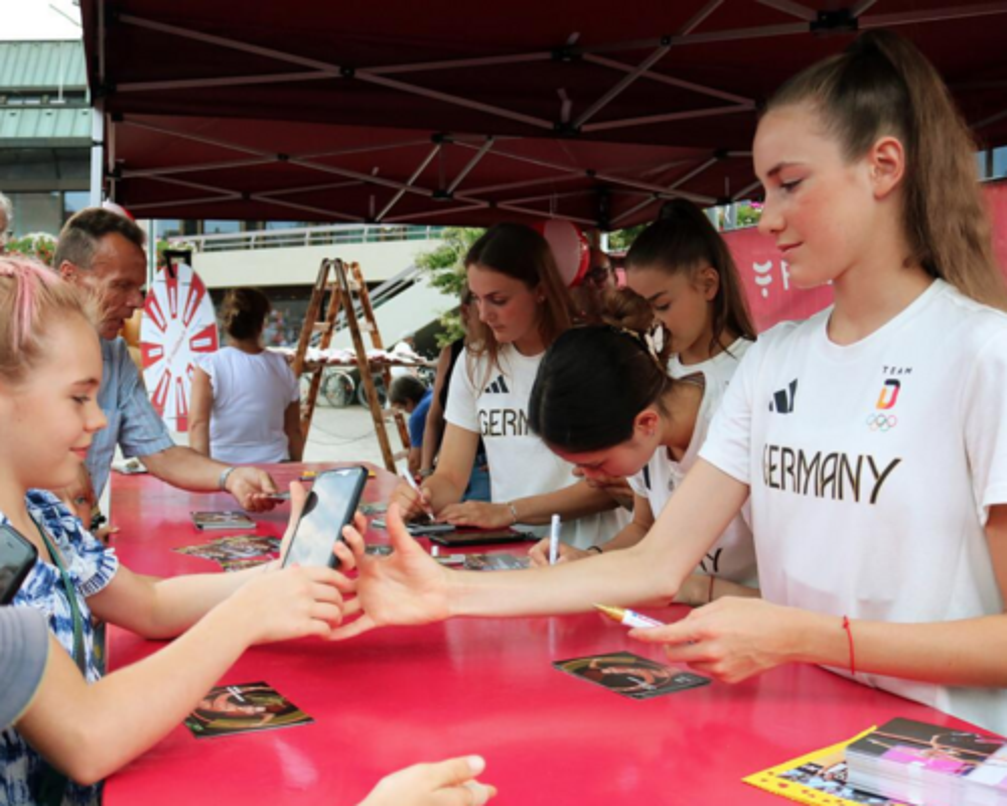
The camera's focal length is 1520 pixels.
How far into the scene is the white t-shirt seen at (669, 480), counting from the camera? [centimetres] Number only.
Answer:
231.6
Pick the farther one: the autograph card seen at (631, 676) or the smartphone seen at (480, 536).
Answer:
smartphone
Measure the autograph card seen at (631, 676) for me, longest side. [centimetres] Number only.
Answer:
18.1
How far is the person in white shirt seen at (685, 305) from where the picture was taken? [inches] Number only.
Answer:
100.6
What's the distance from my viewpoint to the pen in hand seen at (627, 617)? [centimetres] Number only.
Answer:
172.6
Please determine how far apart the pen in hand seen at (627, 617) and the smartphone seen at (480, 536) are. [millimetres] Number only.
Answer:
850
